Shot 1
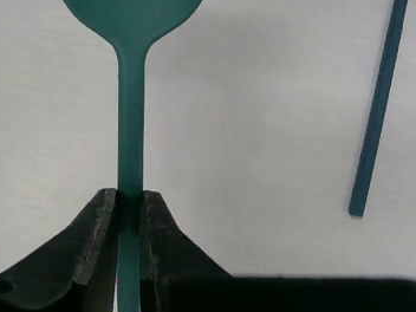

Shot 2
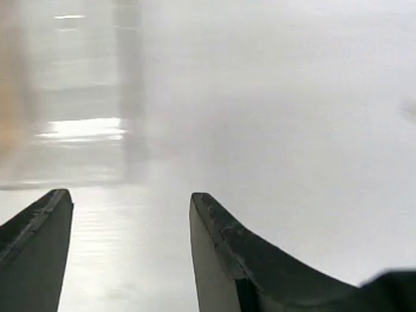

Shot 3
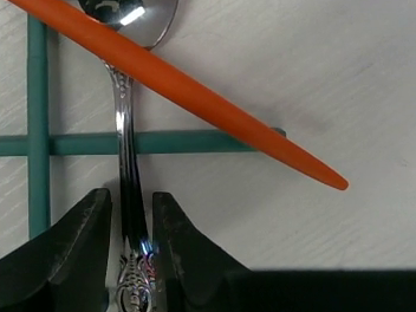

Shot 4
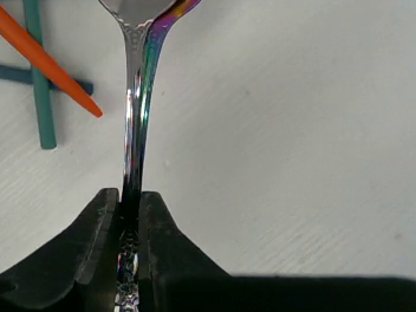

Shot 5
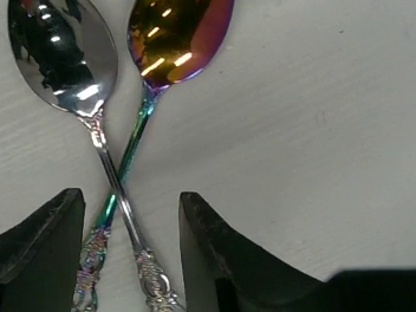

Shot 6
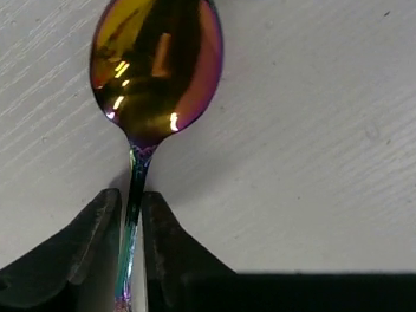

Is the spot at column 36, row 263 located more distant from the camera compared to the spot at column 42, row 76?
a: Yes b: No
b: No
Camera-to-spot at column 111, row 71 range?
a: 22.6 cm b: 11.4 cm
b: 11.4 cm
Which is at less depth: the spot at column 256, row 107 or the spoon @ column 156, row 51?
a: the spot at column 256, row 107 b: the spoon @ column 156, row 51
b: the spoon @ column 156, row 51
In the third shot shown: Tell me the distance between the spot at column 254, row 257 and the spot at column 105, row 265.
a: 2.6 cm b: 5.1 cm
b: 5.1 cm
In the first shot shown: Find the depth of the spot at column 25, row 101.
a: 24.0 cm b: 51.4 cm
a: 24.0 cm
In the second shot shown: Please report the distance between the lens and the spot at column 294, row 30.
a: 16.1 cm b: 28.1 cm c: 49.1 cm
b: 28.1 cm
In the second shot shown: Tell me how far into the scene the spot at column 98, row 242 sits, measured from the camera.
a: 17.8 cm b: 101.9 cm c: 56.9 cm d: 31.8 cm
d: 31.8 cm
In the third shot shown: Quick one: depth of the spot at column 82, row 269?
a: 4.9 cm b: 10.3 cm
b: 10.3 cm
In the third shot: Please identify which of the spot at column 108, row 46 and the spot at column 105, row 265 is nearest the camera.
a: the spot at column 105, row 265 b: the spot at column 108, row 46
b: the spot at column 108, row 46
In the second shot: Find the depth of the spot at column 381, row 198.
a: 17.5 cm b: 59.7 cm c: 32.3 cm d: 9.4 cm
c: 32.3 cm
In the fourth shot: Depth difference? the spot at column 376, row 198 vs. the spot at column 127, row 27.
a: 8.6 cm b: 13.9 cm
b: 13.9 cm
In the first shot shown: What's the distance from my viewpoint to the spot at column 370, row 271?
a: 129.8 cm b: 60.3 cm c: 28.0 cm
c: 28.0 cm
